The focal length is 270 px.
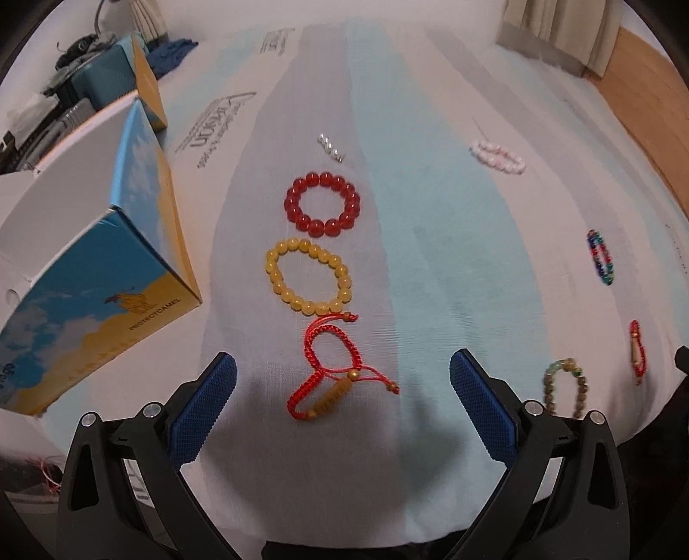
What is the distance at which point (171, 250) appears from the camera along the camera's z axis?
168 millimetres

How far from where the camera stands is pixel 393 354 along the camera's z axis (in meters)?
0.178

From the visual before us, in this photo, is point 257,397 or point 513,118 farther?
point 513,118

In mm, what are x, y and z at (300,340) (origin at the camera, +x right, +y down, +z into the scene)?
(-29, 40, 182)

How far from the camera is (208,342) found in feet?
0.592

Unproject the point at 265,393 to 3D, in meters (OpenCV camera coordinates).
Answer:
(-0.052, 0.075, 0.165)

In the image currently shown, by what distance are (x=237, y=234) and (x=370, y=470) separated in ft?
0.712

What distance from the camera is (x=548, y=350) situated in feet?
0.565

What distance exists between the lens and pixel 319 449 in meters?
0.149

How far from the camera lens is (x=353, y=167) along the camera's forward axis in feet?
0.864

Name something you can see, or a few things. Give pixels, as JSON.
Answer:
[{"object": "red cord bracelet", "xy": [333, 370]}, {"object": "red bead bracelet", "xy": [323, 210]}, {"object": "yellow bead bracelet", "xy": [309, 275]}]

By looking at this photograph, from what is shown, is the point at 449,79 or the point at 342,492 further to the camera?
the point at 449,79

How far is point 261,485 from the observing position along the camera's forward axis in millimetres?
136

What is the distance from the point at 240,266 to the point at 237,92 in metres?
0.438

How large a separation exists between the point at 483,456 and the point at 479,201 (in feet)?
0.777

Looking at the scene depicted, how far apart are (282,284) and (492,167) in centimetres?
28.3

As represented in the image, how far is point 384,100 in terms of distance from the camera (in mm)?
356
